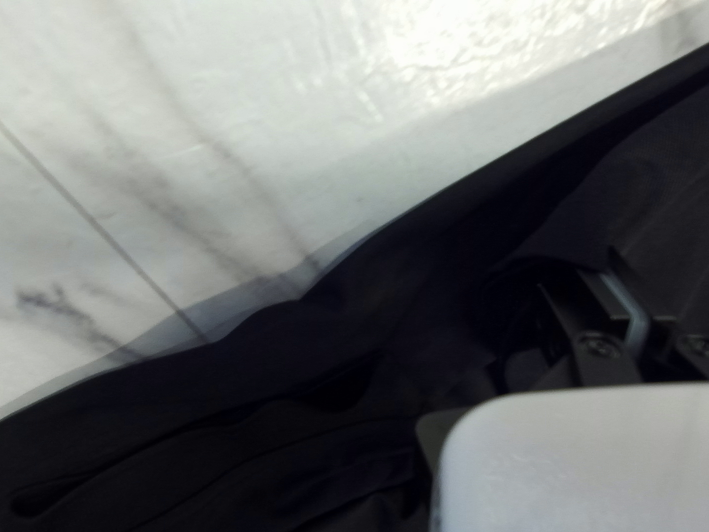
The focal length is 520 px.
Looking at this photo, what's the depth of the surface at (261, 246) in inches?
Close to 6.8 inches.
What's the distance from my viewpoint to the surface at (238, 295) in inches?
About 7.2 inches.
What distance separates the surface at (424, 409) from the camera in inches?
It's about 9.1 inches away.
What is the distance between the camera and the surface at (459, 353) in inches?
It's roughly 8.7 inches from the lens.
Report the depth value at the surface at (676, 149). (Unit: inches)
The surface at (676, 149) sits about 7.6 inches away.
